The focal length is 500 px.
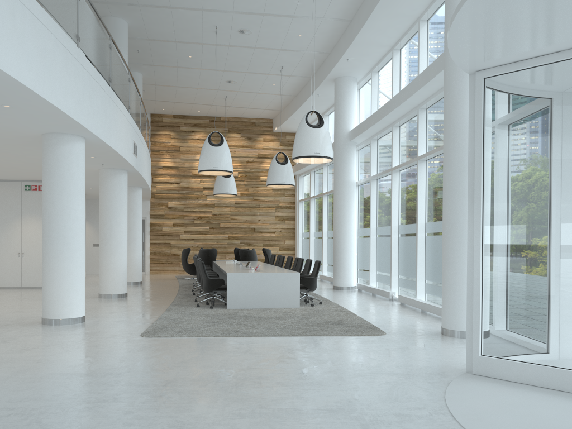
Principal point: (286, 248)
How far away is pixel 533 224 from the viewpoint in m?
4.75

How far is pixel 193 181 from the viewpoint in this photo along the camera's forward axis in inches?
822

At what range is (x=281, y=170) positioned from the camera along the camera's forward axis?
14832 mm

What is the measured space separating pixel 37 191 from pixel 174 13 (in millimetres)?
6484

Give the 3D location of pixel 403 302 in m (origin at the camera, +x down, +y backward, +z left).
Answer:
(1.16, -10.75, -2.54)

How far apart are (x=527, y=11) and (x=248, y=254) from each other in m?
13.8

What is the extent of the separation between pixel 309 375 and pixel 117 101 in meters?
7.12

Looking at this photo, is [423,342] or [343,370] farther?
[423,342]

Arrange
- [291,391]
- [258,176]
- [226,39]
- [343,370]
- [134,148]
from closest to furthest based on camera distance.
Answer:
[291,391] < [343,370] < [134,148] < [226,39] < [258,176]

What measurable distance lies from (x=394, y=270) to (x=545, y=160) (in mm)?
7557

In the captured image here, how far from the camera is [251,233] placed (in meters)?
21.3

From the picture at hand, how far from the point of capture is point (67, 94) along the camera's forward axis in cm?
682

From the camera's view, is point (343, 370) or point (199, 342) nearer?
point (343, 370)

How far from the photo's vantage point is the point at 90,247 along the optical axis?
20.3 metres

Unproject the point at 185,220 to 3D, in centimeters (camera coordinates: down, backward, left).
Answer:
(-120, -2090, 423)

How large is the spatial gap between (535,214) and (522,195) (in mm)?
223

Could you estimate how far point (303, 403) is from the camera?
4186 mm

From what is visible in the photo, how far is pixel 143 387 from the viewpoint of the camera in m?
4.61

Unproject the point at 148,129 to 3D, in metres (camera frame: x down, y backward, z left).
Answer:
(-3.84, -15.92, 4.43)

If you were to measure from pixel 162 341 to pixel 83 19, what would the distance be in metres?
5.07

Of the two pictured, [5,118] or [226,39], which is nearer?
[5,118]

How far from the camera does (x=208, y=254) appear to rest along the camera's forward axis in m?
16.8

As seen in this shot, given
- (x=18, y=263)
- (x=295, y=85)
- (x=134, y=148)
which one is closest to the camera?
(x=134, y=148)
